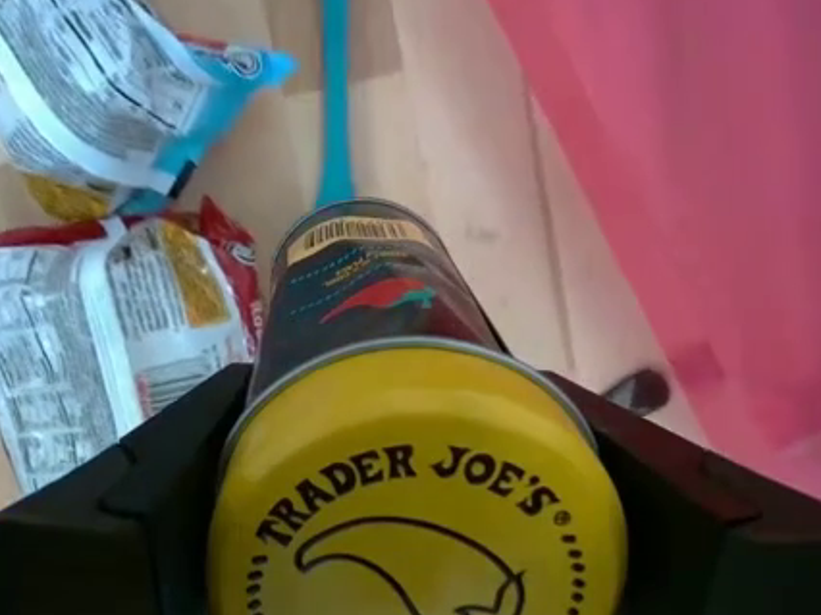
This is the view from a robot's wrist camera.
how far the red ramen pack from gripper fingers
12.7 centimetres.
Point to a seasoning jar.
(380, 423)
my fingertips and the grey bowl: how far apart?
Grey bowl not visible.
